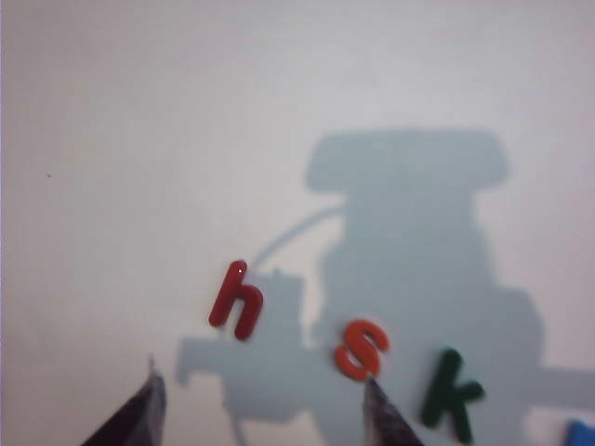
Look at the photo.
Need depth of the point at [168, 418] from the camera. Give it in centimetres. 19.6
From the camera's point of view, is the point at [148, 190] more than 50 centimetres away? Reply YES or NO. NO
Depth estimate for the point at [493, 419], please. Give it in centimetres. 16.9
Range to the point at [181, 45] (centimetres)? 21.8
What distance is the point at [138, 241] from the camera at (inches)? 8.3
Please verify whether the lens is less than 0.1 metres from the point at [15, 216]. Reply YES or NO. NO
